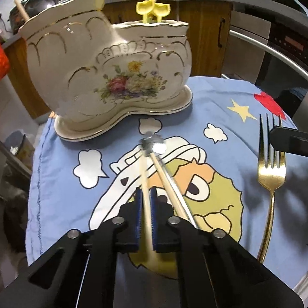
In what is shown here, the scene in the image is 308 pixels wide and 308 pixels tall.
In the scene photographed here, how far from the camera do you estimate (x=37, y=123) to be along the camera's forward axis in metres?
0.92

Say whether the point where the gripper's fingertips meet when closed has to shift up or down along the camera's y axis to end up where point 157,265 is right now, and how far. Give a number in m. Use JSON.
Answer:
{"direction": "down", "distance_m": 0.051}

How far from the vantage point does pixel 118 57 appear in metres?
0.10

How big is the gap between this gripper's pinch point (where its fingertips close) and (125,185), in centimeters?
2.2

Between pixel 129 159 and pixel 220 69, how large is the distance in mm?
662

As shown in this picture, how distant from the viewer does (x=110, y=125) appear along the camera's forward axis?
0.484ft

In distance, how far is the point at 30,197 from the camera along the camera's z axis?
116 millimetres

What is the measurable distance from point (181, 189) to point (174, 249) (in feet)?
0.22

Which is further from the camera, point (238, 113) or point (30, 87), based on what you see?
point (30, 87)

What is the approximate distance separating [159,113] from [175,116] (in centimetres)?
3.2

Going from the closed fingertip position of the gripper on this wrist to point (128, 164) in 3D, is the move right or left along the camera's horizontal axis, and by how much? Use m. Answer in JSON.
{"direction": "left", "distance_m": 0.020}

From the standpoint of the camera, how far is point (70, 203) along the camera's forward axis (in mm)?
119

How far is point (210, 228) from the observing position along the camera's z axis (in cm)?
10.8

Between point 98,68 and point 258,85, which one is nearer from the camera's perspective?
point 98,68

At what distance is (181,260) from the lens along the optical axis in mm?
52

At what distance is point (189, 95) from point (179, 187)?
0.396 ft

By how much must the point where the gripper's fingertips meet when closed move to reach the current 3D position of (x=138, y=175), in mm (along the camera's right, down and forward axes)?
(-9, -17, 8)

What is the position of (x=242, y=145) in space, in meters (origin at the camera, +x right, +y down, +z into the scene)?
(0.111, -0.011, 0.159)

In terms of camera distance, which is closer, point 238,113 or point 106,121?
point 106,121

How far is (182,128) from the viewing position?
17.4 centimetres

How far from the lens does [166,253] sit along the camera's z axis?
0.318 ft

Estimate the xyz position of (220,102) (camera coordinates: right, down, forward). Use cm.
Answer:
(10.5, -8.2, 20.4)

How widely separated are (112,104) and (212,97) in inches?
6.21

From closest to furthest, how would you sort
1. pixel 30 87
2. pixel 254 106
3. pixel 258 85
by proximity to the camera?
pixel 254 106 < pixel 258 85 < pixel 30 87

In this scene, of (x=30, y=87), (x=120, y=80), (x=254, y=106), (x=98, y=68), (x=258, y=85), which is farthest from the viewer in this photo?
(x=30, y=87)

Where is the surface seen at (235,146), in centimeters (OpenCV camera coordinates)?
(10.0, -0.9, 15.9)

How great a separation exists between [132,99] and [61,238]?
142 millimetres
